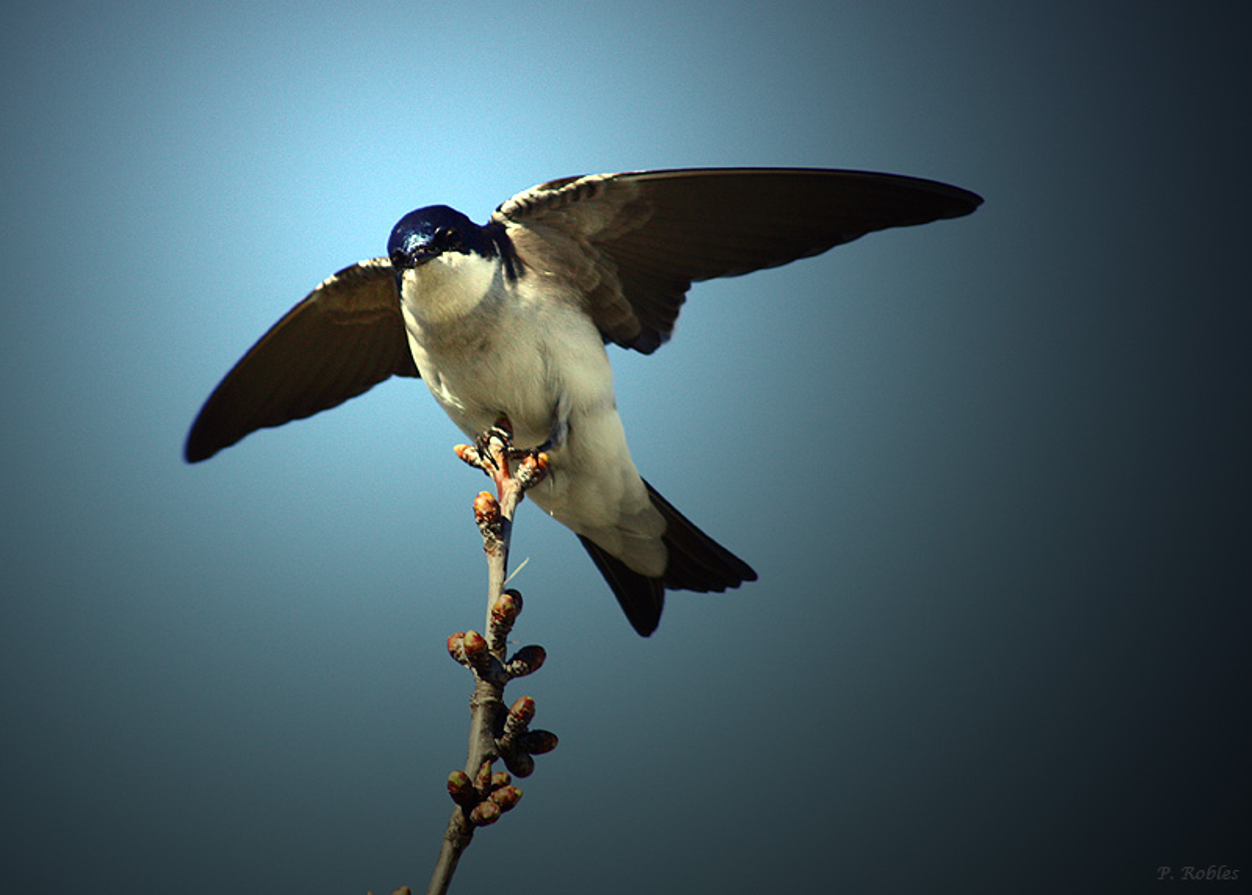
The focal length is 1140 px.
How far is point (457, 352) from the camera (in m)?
0.257
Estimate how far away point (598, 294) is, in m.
0.290
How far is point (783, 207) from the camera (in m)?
0.271
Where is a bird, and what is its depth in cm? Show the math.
Location: (559, 330)
Edges: (190, 437), (978, 199)
Apparent size = sqrt((978 - 190)**2 + (437 - 199)**2) = 823 px
True size ~ 20.0 cm
Depth = focal length * true size / apparent size = 1140 * 20.0 / 823 = 27.7 cm
